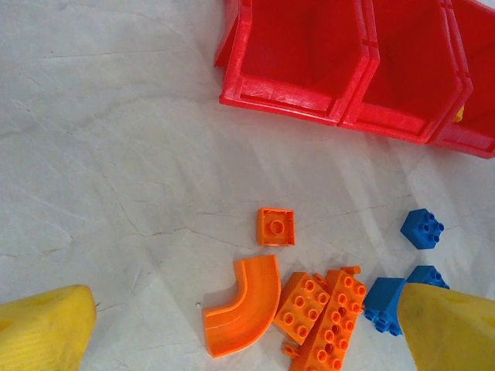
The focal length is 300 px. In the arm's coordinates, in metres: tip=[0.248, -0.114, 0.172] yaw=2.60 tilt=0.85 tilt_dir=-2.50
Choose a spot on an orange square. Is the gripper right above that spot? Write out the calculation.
Orange square: at (276, 226)
Going straight down, the gripper lands at: (163, 292)
Offset right in the picture: about 0.091 m
Offset up in the picture: about 0.054 m
Picture right, in the arm's axes = (cos(yaw), sin(yaw)) = (cos(2.60), sin(2.60)) = (-0.857, 0.516)
Picture up, in the arm's axes = (-sin(yaw), cos(yaw)) = (-0.516, -0.857)
Move = offset right * picture right + offset up * picture up = 0.091 * (-0.857, 0.516) + 0.054 * (-0.516, -0.857) = (-0.106, 0.001) m
Goal = tip + move = (0.248, -0.114) + (-0.106, 0.001) = (0.142, -0.113) m
Length of the move = sqrt((-0.106)^2 + 0.001^2) = 0.106 m
Lined up (within 0.02 m)? 0.106 >= 0.02, so no
